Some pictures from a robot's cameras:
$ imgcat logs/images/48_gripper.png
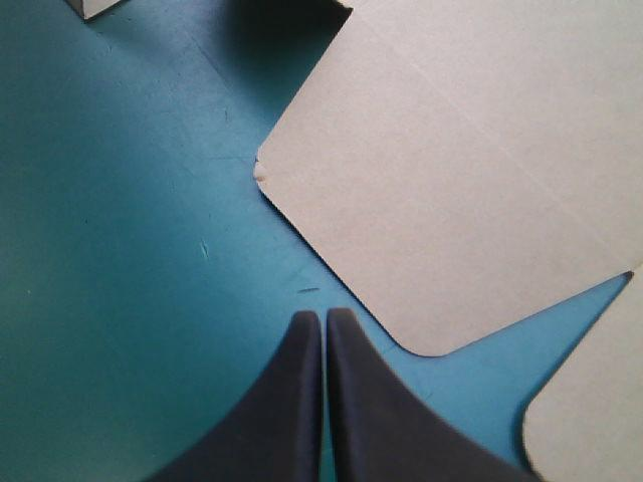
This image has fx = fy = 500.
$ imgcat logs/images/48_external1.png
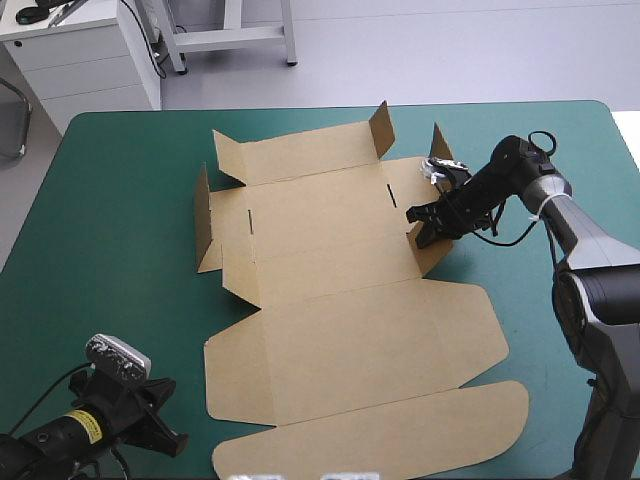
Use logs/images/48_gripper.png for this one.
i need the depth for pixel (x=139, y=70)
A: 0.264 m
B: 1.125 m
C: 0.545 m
A
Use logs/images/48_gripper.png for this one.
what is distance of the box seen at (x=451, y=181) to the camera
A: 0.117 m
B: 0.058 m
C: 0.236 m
C
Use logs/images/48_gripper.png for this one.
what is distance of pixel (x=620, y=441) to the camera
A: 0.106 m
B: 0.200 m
B
